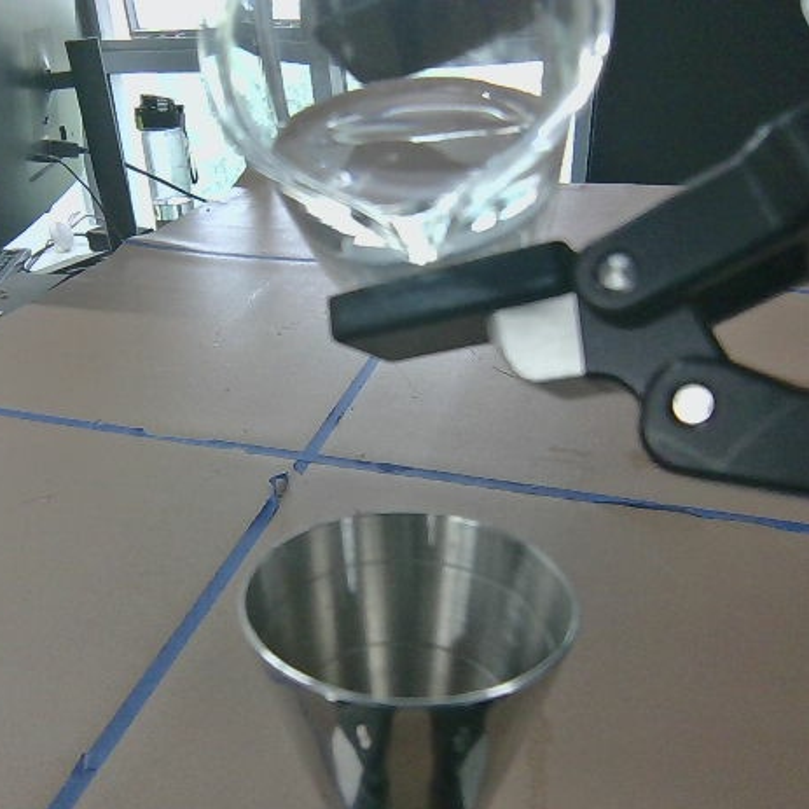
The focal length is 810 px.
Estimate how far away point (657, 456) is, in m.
0.103
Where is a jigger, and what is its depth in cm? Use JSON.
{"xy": [411, 633], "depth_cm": 20.5}
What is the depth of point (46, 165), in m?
1.040
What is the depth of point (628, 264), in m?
0.104
